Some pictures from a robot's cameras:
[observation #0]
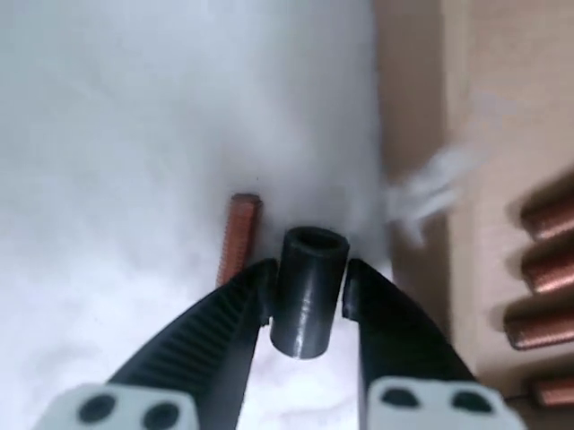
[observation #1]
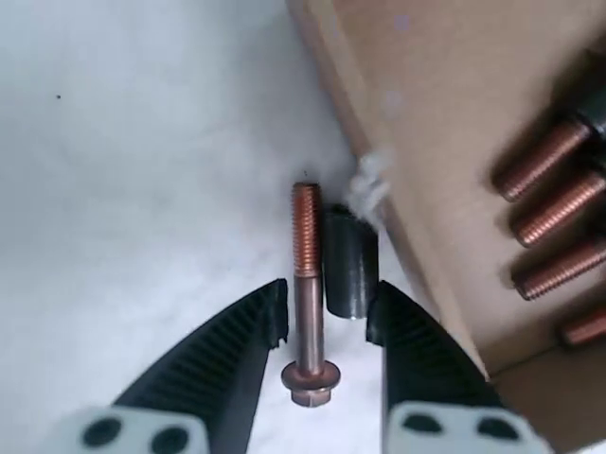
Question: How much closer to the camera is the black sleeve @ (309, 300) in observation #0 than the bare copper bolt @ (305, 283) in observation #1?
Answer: 0.020 m

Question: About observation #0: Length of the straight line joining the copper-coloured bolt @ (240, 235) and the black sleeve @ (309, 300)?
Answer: Approximately 0.027 m

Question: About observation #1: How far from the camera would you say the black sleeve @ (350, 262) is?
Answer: Approximately 0.126 m

